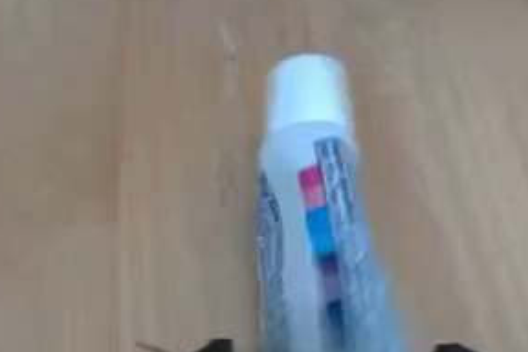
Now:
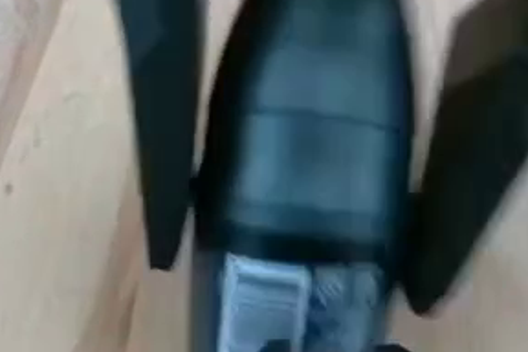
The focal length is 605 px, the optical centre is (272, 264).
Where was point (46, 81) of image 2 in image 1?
out of view
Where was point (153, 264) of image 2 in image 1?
moved
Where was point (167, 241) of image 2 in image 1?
moved
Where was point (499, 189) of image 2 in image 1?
moved
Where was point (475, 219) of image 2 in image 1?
moved
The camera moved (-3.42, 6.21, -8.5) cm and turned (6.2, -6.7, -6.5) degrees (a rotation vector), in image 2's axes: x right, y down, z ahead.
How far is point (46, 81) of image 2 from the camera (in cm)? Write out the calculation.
Match in image 1: out of view, so can't triangulate
Depth by eye ≈ 19.7 cm
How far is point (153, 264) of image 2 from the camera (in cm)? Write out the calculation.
Match in image 1: it moved, so can't triangulate
Depth by eye ≈ 11.2 cm
